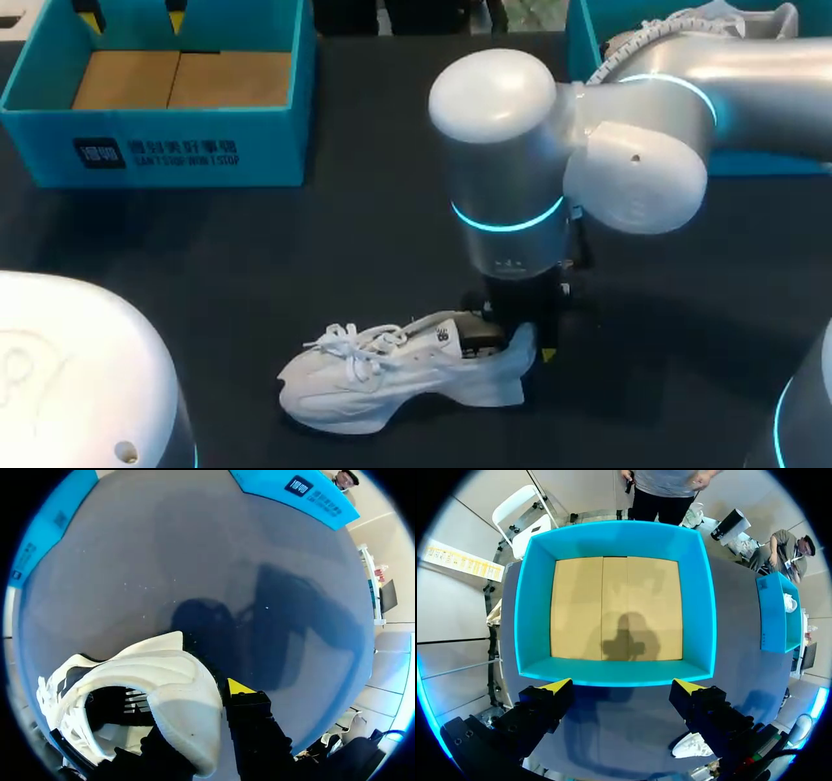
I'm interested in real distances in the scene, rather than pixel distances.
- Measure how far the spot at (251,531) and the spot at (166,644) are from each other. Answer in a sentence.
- The actual distance between the spot at (251,531) and the spot at (166,644) is close to 19.7 cm.
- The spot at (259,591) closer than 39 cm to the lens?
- yes
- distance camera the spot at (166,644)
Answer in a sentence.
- Seen from the camera, the spot at (166,644) lies at a depth of 11.5 cm.
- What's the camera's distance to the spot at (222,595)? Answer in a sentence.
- The image puts the spot at (222,595) at a depth of 15.6 cm.
